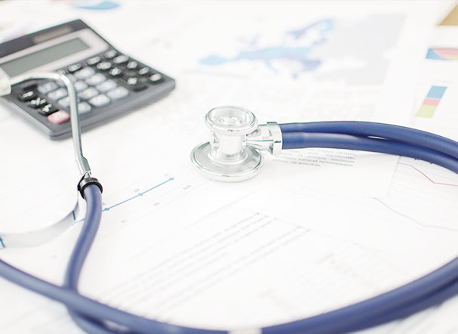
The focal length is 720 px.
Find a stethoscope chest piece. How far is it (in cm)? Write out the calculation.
Pixel: (229, 146)
Endpoints: (225, 180), (232, 106)
Apparent size = √((232 − 225)² + (180 − 106)²) = 74 px
Actual size ≈ 4.6 cm
Distance from the camera = focal length × actual size / apparent size = 720 × 4.6 / 74 = 44.8 cm
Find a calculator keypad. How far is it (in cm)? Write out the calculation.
Pixel: (90, 86)
Endpoints: (22, 101), (150, 68)
Apparent size = √((150 − 22)² + (101 − 68)²) = 132 px
Actual size ≈ 9.4 cm
Distance from the camera = focal length × actual size / apparent size = 720 × 9.4 / 132 = 51.3 cm
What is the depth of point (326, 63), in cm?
56.2
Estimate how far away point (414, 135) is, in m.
0.432
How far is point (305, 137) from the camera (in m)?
0.434
